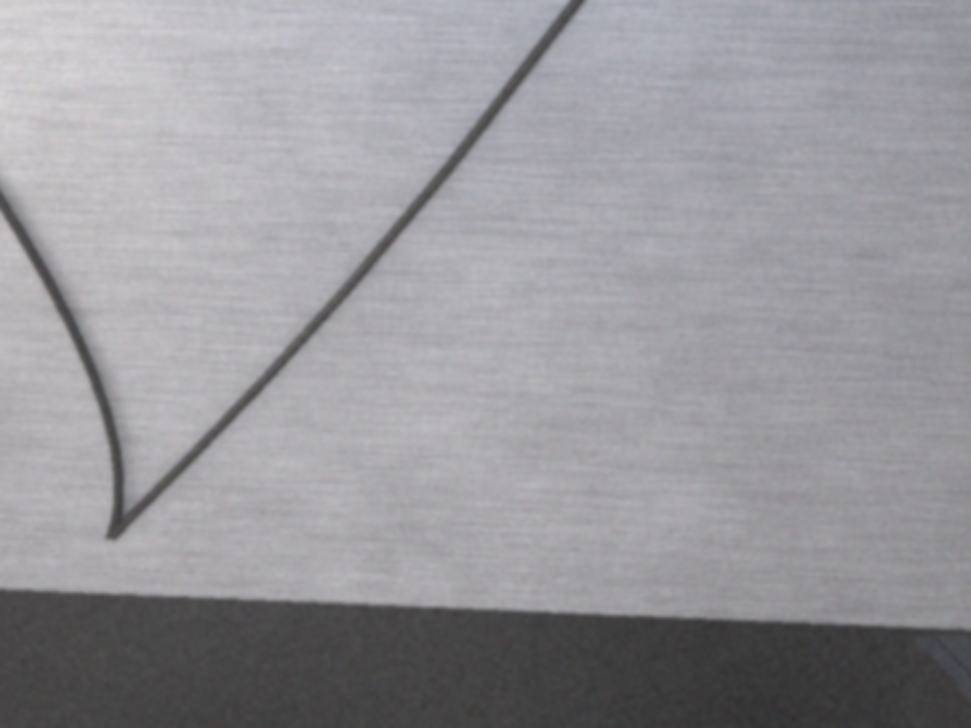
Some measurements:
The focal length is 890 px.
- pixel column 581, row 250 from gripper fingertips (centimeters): 28.0
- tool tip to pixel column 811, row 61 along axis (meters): 0.265
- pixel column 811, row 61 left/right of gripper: right
